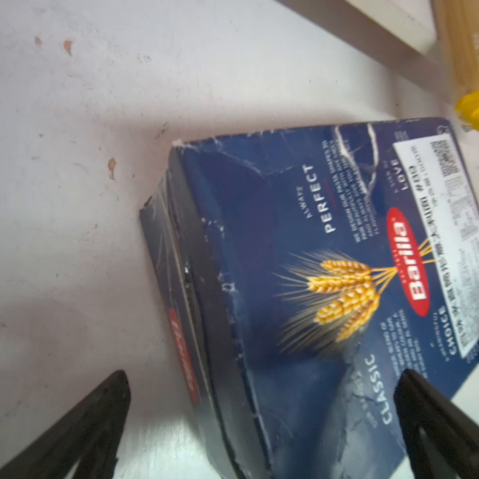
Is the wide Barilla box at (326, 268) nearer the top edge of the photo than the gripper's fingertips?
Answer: yes
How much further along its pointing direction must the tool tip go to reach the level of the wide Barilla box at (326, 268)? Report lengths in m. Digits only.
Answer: 0.029
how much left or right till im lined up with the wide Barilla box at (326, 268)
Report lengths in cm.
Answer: right 2.7
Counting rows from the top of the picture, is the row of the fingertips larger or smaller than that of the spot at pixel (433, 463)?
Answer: smaller
